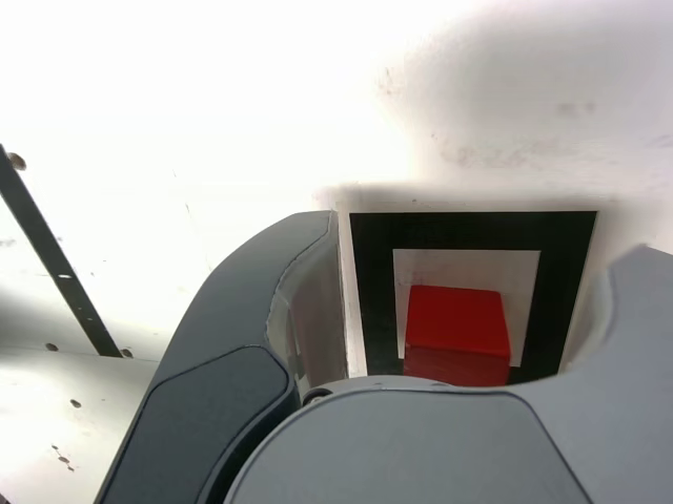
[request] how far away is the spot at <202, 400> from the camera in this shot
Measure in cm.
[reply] 6.8 cm
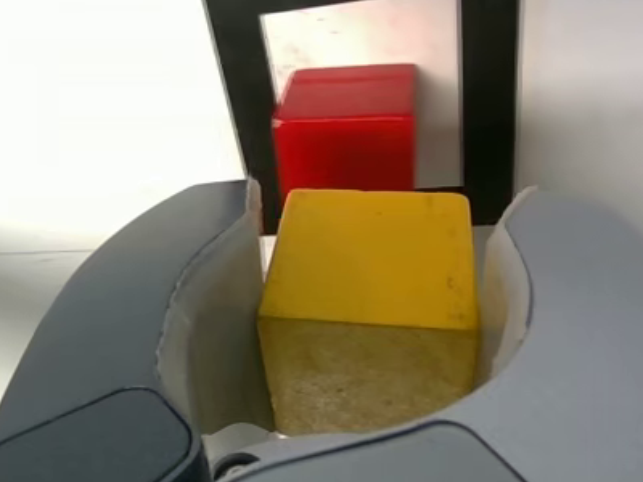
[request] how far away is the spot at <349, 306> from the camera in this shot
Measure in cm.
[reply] 11.6 cm
